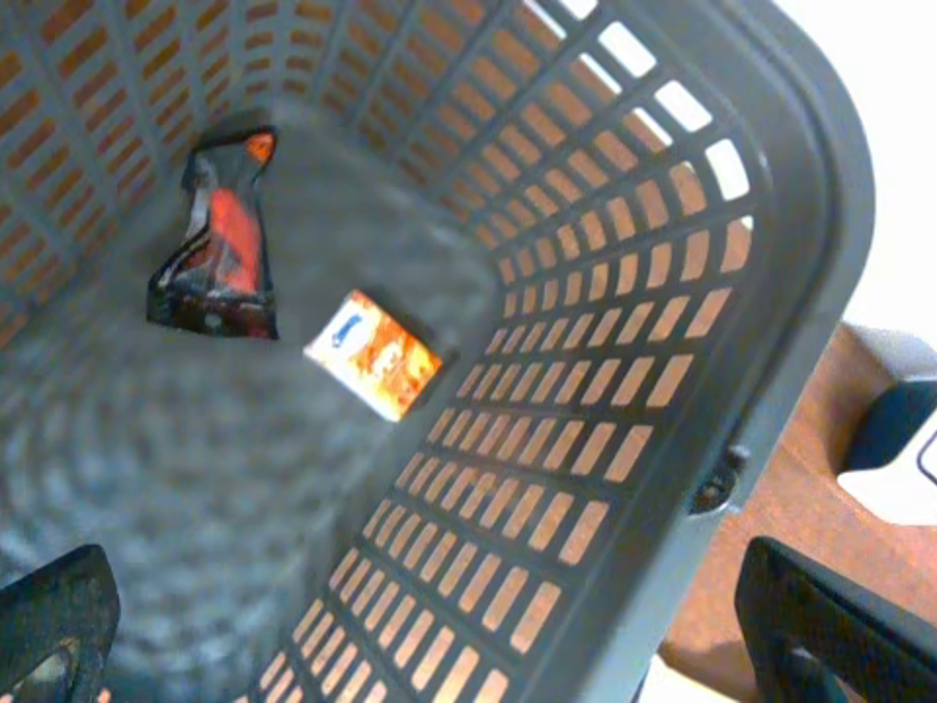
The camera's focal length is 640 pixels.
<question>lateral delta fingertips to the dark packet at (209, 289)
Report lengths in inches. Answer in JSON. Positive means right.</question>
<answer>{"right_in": -5.2}</answer>
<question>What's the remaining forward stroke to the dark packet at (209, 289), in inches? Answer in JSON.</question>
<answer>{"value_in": 11.3}</answer>
